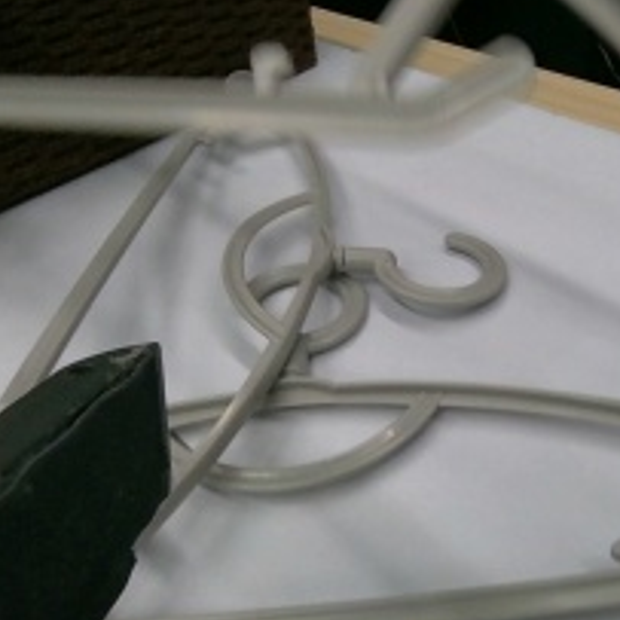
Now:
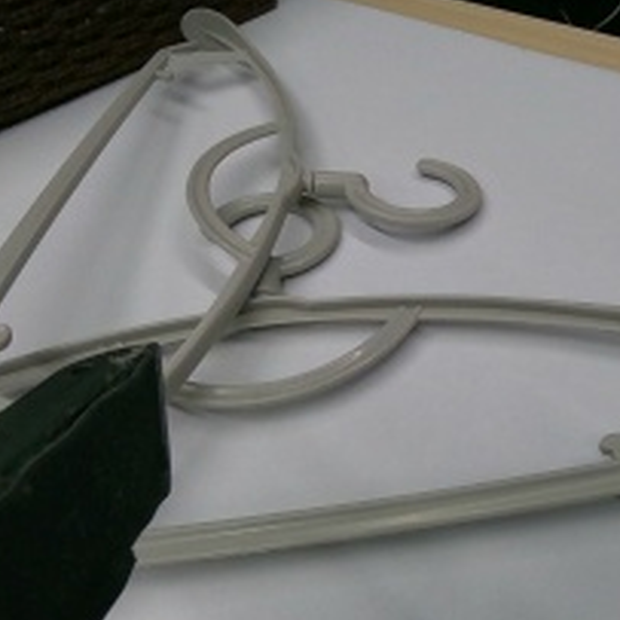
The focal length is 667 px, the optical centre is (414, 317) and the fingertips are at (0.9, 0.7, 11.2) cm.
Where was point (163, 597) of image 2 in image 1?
out of view
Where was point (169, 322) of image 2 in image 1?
[203, 399]
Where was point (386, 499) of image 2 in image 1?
[403, 597]
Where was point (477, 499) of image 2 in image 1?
[490, 603]
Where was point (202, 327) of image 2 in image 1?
[233, 405]
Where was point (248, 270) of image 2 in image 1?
[279, 348]
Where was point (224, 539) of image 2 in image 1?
out of view
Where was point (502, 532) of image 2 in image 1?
out of view
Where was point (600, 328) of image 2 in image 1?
[616, 424]
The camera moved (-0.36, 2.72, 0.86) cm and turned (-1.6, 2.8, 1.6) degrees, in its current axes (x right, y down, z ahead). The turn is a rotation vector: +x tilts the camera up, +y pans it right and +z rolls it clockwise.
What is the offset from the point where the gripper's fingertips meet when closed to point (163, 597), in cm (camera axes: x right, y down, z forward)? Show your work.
In image 1: out of view, so can't triangulate
Depth ≈ 19.3 cm
Right of the camera = (x - centre x) · depth / focal length = (163 - 414) · 19.3 / 667 = -7.3 cm
Down from the camera = (y - centre y) · depth / focal length = (597 - 317) · 19.3 / 667 = 8.1 cm
From the fingertips = (right, down, depth) - fingertips = (-7.3, 8.1, 19.3) - (0.9, 0.7, 11.2) = (-8.2, 7.4, 8.1) cm
Would closing now pinch that exact spot? no
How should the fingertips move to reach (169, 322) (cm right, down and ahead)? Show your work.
In image 1: (203, 399)
Lens distortion: small
With the camera's turn undone = (203, 399) rotated by (1.6, -2.8, -1.6) degrees = (169, 388)
Shift in y = 388 - 322 = 66 px
Pixels from centre = 388 - 317 = 71 px
Depth = (focal length · move down - pixels from centre · move ahead) / shift = (667 · 2.72 - 71 · 0.86) / 66 = (1814.24 - 61.06) / 66 = 1753.18 / 66 = 26.6 cm
Right of the camera = (x - centre x) · depth / focal length = (169 - 414) · 26.6 / 667 = -9.8 cm
Down from the camera = (y - centre y) · depth / focal length = (322 - 317) · 26.6 / 667 = 0.2 cm
From the fingertips = (right, down, depth) - fingertips = (-9.8, 0.2, 26.6) - (0.9, 0.7, 11.2) = (-10.7, -0.5, 15.4) cm
Would closing now pinch that exact spot? no
